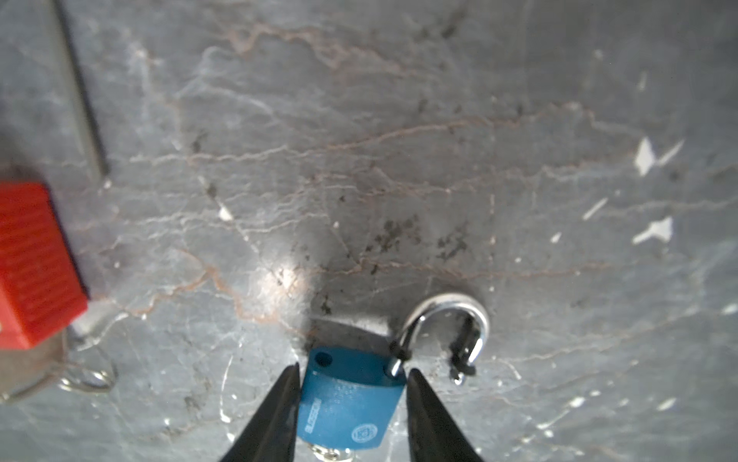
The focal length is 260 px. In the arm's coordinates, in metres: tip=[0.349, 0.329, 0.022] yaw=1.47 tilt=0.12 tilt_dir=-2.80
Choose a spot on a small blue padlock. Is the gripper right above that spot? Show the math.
Small blue padlock: pixel (347, 399)
Spot straight below the gripper: (349, 379)
Offset right in the picture: about 0.000 m
Offset up in the picture: about 0.000 m
Picture right, in the arm's axes = (cos(yaw), sin(yaw)) = (cos(1.47), sin(1.47)) = (0.101, 0.995)
Picture up, in the arm's axes = (-sin(yaw), cos(yaw)) = (-0.995, 0.101)
Move = offset right * picture right + offset up * picture up = 0.000 * (0.101, 0.995) + 0.000 * (-0.995, 0.101) = (0.000, 0.000) m
Target = tip + move = (0.349, 0.329) + (0.000, 0.000) = (0.349, 0.329) m
Length of the move = sqrt(0.000^2 + 0.000^2) = 0.000 m
Lined up (within 0.02 m)? 0.000 < 0.02, so yes
